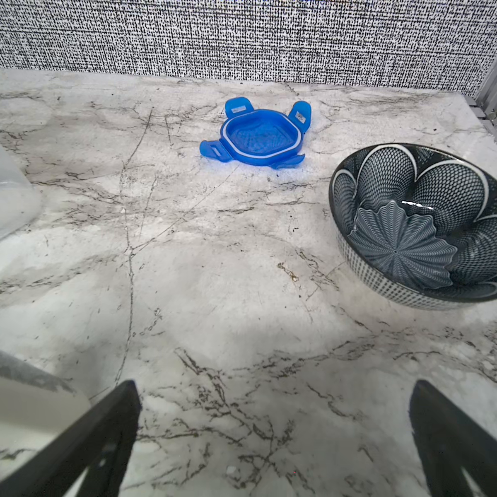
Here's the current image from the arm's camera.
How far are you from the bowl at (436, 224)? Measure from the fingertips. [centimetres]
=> 16.8 cm
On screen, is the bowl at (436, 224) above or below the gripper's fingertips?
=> above
